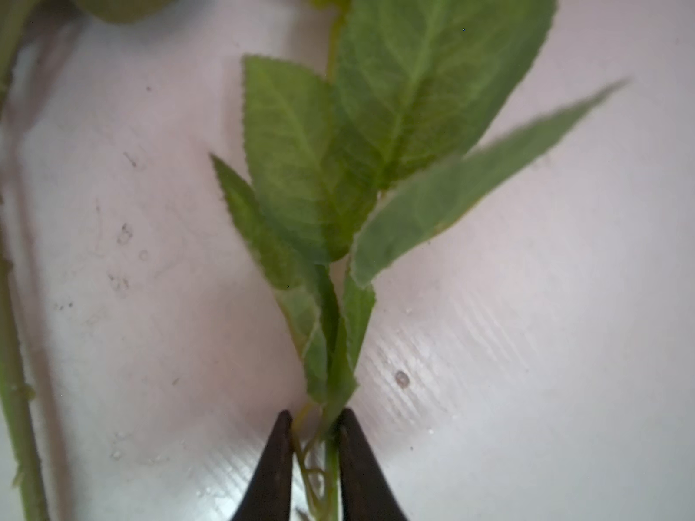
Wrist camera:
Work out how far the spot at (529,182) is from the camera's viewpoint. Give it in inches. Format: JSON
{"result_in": 4.0}

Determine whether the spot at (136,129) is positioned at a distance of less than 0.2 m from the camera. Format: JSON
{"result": true}

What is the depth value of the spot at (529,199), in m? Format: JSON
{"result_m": 0.102}

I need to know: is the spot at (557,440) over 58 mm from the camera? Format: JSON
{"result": true}

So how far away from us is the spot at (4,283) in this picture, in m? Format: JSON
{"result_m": 0.071}

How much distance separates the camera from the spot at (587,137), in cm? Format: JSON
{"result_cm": 10.4}

